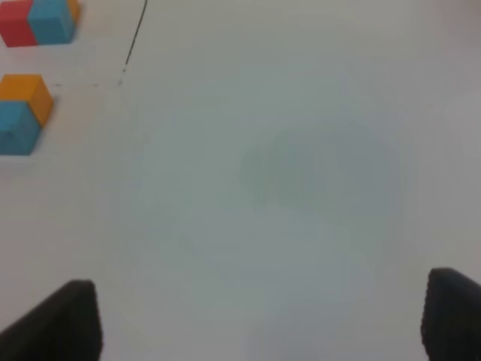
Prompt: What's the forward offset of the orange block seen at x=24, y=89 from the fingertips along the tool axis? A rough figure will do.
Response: About 31 centimetres, forward only.

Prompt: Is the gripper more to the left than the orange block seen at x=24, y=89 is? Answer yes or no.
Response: No.

